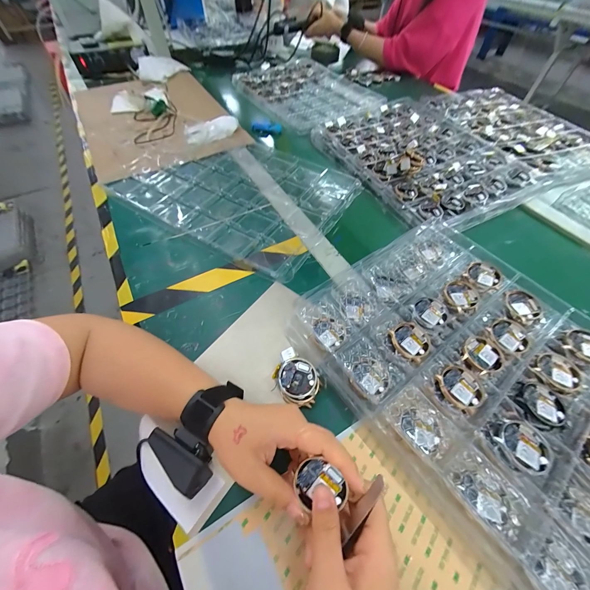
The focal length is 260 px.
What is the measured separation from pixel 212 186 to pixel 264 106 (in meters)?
0.478

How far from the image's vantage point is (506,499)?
0.228 meters

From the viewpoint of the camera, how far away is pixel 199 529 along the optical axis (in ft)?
0.808

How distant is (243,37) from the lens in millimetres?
1078

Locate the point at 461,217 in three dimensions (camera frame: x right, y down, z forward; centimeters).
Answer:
(30.2, -14.1, 47.6)

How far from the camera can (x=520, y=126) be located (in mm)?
704

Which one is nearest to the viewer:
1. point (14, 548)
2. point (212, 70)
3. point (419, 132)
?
point (14, 548)

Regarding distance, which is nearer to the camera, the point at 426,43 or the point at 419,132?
the point at 419,132

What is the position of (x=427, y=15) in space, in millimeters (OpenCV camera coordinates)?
(424, -894, 838)

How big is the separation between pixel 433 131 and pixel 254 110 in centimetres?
61.1

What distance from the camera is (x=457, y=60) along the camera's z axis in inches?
36.72

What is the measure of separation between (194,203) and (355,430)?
0.460 meters

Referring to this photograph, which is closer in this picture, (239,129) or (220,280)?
(220,280)

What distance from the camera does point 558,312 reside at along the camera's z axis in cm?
34.1

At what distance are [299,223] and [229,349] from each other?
25.9 cm

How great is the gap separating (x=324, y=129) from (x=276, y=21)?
25.08 inches

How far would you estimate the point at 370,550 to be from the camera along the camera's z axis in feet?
0.590

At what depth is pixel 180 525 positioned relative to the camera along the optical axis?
0.248m

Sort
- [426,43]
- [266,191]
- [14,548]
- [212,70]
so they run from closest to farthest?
[14,548] → [266,191] → [426,43] → [212,70]

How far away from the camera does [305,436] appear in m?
0.214

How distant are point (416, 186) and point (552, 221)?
26.6cm

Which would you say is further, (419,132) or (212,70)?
(212,70)

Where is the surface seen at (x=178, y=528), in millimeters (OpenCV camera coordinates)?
(-110, 220, 247)
